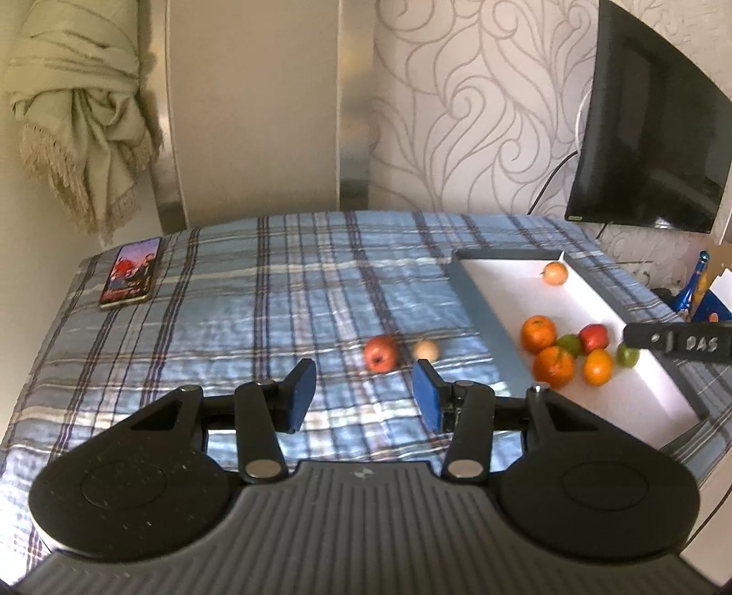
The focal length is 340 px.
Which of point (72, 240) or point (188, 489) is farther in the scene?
point (72, 240)

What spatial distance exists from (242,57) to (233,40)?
0.035m

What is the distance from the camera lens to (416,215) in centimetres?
52.3

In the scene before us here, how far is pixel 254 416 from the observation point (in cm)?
8.1

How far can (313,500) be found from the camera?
5.2 cm

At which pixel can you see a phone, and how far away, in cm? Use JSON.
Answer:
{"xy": [131, 275], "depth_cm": 38.0}

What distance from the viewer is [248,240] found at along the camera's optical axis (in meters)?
0.453

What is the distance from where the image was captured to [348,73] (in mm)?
464

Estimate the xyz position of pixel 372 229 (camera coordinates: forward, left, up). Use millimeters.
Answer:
(487, -10, 84)

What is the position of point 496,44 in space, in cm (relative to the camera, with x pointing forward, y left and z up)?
(50.1, -25.3, 46.9)

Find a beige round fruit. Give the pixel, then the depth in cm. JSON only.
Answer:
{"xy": [427, 348], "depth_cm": 29.0}

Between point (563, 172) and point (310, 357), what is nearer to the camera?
point (310, 357)

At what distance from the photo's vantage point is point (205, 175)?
522 millimetres

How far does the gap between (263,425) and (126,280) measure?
0.413 m

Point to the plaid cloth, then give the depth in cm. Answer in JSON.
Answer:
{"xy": [275, 297], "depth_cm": 36.7}

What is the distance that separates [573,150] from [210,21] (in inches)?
31.09

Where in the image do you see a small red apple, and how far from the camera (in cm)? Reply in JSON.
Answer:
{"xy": [381, 353], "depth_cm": 27.7}

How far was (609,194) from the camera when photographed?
0.638 meters

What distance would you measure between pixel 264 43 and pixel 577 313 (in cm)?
58.7

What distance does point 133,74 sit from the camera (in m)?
0.357

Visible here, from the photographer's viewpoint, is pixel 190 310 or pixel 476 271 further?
pixel 476 271
